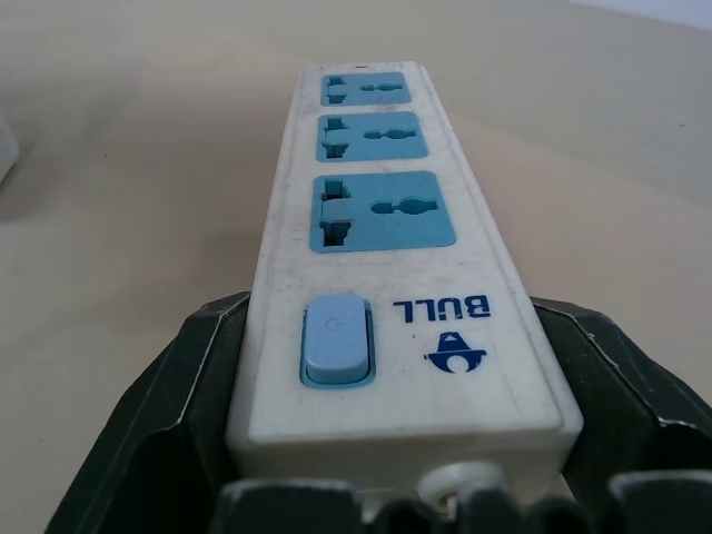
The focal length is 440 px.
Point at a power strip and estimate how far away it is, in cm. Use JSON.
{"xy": [398, 373], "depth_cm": 7.0}
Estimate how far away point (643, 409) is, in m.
0.058
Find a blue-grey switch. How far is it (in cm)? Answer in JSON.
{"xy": [335, 355], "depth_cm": 6.9}
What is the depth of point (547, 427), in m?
0.063
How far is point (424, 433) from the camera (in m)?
0.063
